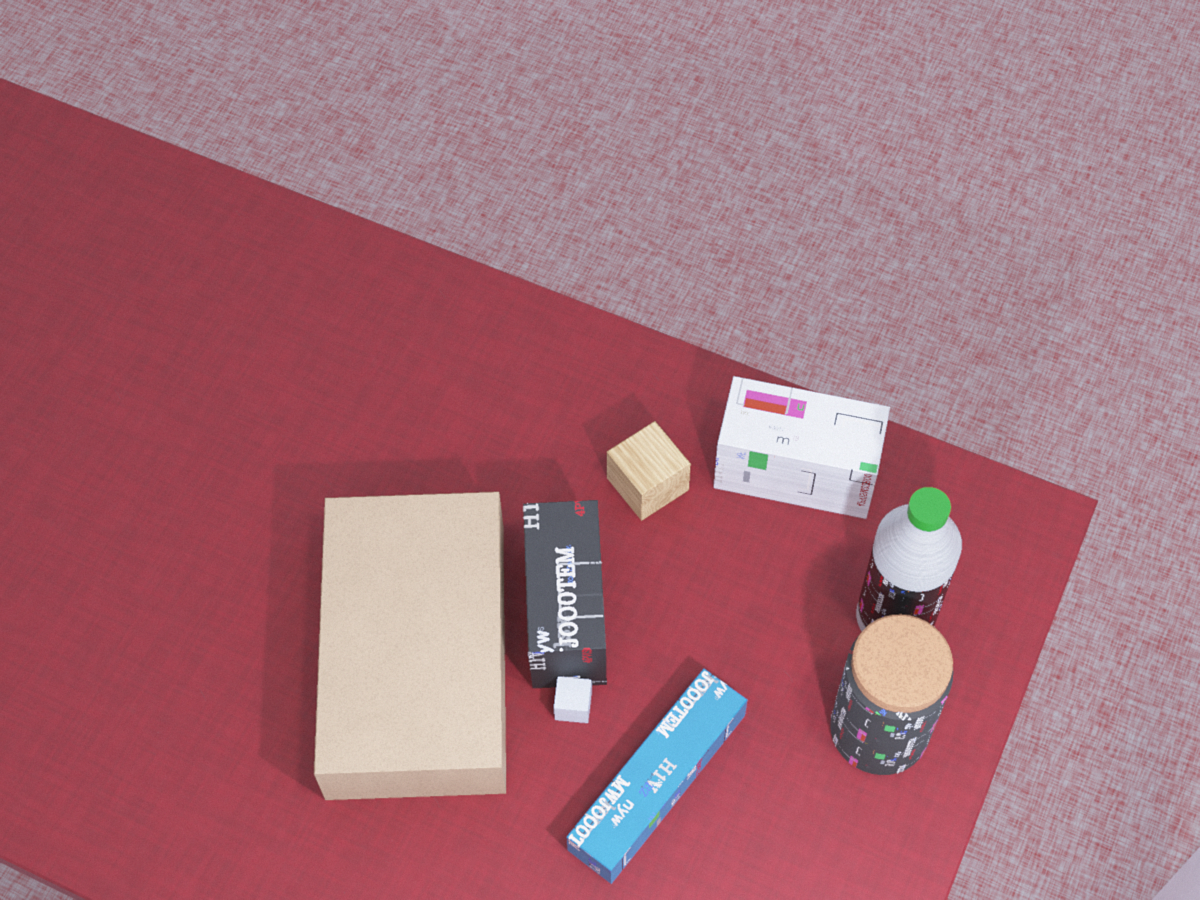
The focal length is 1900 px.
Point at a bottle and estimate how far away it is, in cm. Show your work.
Position in the image: (911, 560)
Edges: (871, 552), (952, 573)
Apparent span = sqrt((952 - 871)^2 + (573 - 552)^2) = 84 px
Real span: about 6.2 cm
Depth = focal length * real span / apparent span = 1900 * 6.2 / 84 = 140.2 cm
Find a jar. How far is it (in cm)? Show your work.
Position in the image: (891, 694)
Edges: (842, 678), (941, 711)
Apparent span = sqrt((941 - 842)^2 + (711 - 678)^2) = 104 px
Real span: about 7.5 cm
Depth = focal length * real span / apparent span = 1900 * 7.5 / 104 = 137.0 cm
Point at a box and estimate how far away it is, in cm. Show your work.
Position in the image: (656, 776)
Edges: (586, 863), (727, 686)
Apparent span = sqrt((727 - 586)^2 + (863 - 686)^2) = 226 px
Real span: about 17.7 cm
Depth = focal length * real span / apparent span = 1900 * 17.7 / 226 = 148.8 cm
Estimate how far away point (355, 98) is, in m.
2.969
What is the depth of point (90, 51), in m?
3.021
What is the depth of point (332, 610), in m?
1.497
